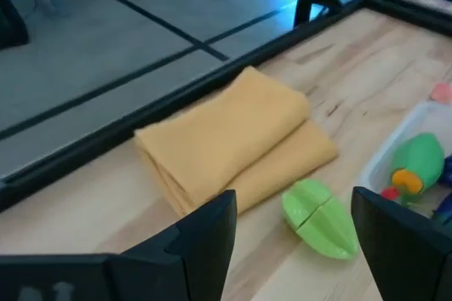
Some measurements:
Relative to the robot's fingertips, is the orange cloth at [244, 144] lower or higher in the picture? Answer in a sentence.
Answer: In the picture, the orange cloth at [244, 144] appears higher than the robot's fingertips.
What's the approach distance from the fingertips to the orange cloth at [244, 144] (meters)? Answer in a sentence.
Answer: Looking down the gripper's axis, the fingertips are behind the orange cloth at [244, 144] by 0.175 meters.
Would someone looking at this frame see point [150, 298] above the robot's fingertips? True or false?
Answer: False.
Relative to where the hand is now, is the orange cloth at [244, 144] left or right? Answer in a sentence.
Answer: To grasp the orange cloth at [244, 144], the jaws have to slide left.
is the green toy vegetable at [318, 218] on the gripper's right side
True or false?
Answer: True.
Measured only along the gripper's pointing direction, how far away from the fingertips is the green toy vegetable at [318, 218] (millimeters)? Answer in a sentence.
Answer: Only counting the approach direction, the green toy vegetable at [318, 218] is forward of the fingertip plane by 105 millimeters.
